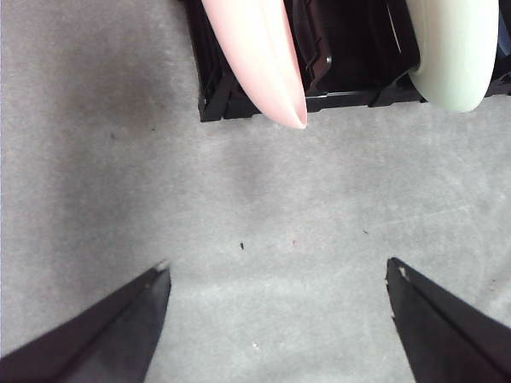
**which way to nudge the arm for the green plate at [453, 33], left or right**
Right.

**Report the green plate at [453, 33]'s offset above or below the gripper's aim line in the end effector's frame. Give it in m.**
0.071 metres up.

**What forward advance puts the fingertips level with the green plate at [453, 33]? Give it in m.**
About 0.143 metres.

